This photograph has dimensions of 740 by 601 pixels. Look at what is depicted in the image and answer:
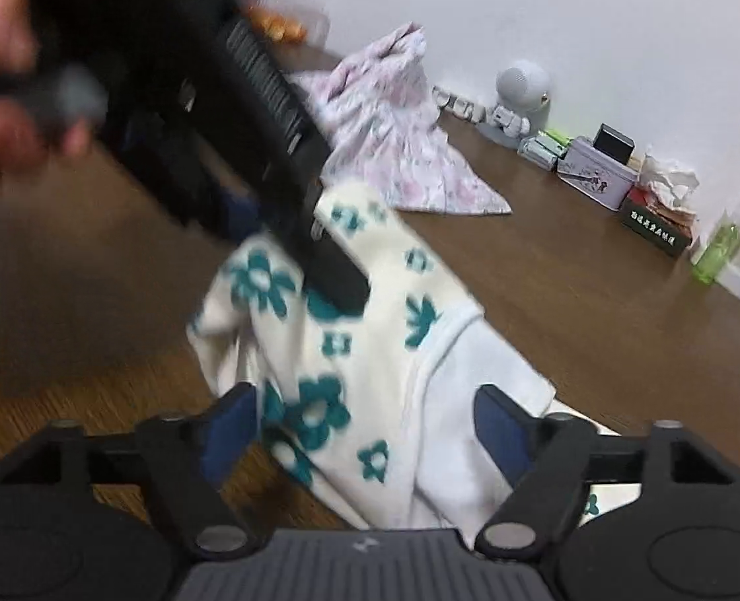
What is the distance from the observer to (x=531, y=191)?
1.812 ft

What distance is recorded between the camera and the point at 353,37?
0.818 m

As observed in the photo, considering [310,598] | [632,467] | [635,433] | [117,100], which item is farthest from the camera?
[635,433]

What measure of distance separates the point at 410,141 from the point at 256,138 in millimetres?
350

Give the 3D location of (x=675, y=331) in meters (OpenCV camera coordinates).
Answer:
(0.285, 0.032, 0.400)

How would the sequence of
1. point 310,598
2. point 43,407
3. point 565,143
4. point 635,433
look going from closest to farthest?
point 310,598, point 43,407, point 635,433, point 565,143

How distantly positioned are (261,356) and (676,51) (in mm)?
684

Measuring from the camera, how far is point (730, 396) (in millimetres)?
346

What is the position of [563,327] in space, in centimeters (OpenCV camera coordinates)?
(14.2, 2.1, 34.5)

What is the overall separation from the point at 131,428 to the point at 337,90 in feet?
1.324

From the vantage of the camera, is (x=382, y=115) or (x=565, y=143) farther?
(x=565, y=143)

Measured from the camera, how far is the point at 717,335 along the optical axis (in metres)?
0.427

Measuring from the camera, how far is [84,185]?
30.2 centimetres

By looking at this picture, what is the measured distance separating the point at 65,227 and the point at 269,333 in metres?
0.187

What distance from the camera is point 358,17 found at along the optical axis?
2.608 feet

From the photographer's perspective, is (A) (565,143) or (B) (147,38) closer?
(B) (147,38)

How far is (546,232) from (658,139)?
30.5cm

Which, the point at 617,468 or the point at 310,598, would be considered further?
the point at 617,468

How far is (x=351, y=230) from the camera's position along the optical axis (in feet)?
0.642

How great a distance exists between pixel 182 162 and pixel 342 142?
23.9 centimetres

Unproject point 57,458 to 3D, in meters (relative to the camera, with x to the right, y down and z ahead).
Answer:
(-0.057, 0.029, 0.074)

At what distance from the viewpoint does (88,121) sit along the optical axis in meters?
0.129

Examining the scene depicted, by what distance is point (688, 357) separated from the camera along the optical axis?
1.220 ft
